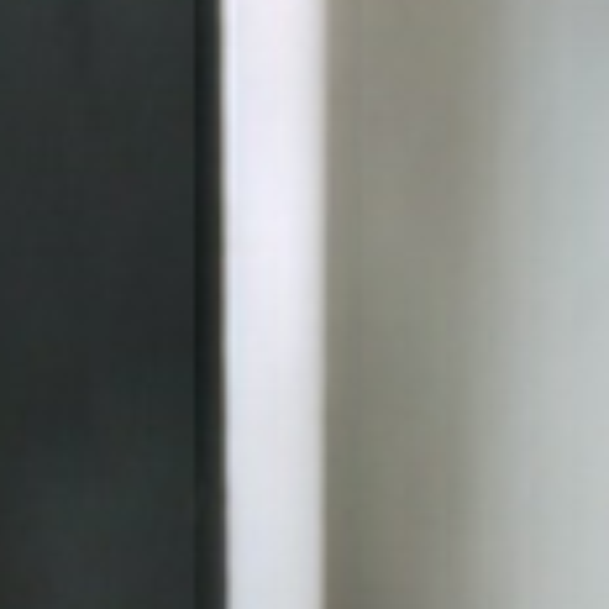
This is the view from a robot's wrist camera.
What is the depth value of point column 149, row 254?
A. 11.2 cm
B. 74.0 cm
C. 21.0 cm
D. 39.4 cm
A.
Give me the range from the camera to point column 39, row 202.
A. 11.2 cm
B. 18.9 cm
A.
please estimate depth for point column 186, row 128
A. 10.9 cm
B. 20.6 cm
A.
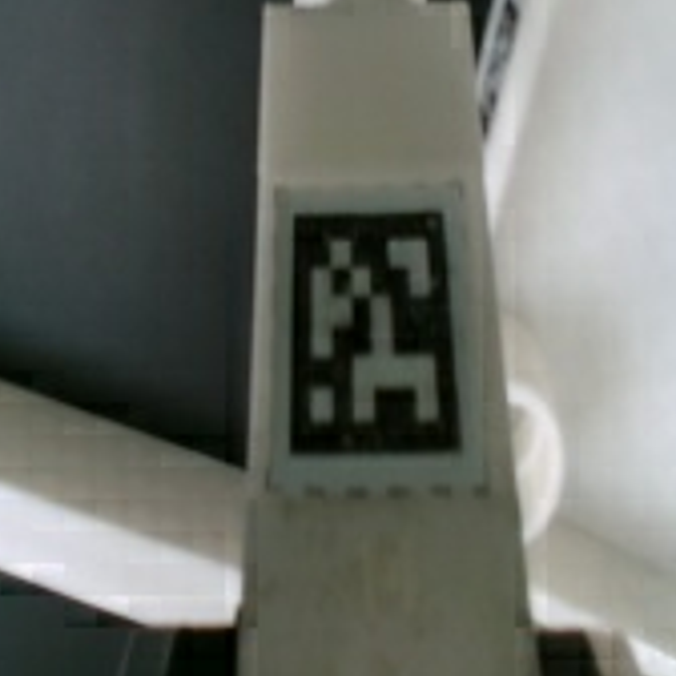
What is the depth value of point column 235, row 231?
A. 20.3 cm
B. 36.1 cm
A.
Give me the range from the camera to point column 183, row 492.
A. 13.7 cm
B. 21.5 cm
B.
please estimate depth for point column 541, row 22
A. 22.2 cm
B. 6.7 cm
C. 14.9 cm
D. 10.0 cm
C.
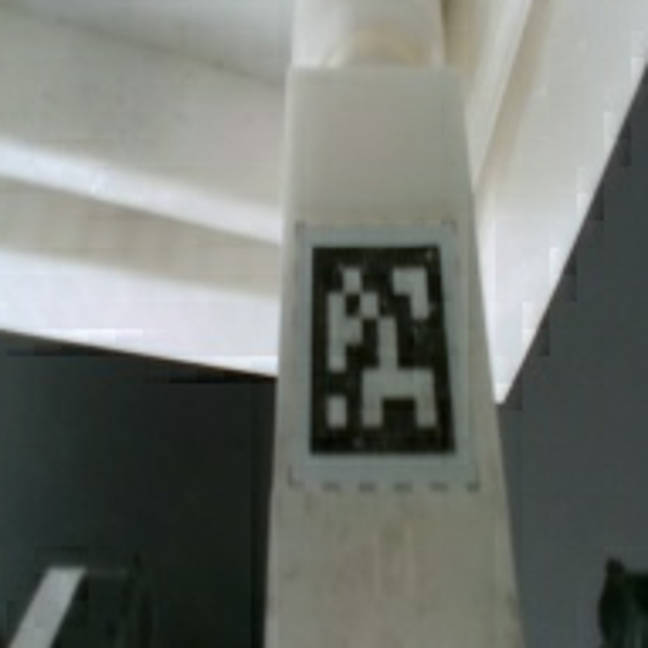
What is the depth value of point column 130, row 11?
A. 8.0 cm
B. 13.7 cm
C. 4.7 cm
B.
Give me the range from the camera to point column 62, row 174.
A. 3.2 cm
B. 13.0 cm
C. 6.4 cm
B.
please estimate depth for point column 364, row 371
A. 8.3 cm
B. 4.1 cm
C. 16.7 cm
A.
